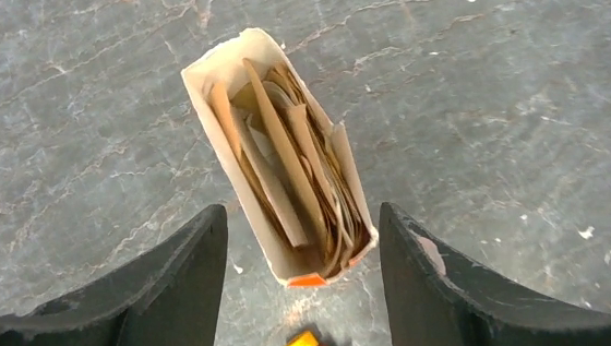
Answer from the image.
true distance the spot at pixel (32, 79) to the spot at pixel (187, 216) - 19.1 centimetres
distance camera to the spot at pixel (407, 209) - 36.9 centimetres
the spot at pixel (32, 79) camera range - 41.6 centimetres
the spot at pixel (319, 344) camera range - 35.7 centimetres
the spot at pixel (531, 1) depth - 36.9 centimetres
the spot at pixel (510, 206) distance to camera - 36.0 centimetres
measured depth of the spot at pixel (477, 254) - 36.1 centimetres
